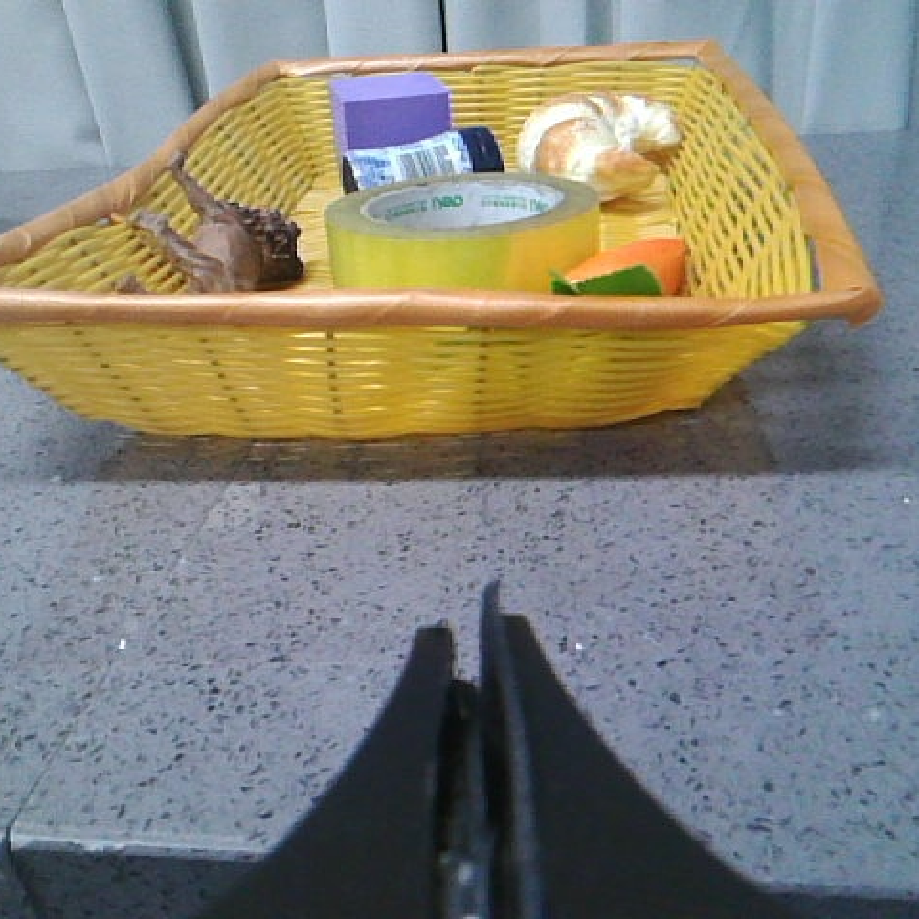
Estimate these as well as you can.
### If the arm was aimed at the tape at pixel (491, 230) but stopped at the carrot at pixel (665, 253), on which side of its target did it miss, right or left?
right

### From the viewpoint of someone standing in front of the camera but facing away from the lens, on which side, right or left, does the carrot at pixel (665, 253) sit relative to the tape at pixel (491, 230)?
right

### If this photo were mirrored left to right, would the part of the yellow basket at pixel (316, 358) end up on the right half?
yes

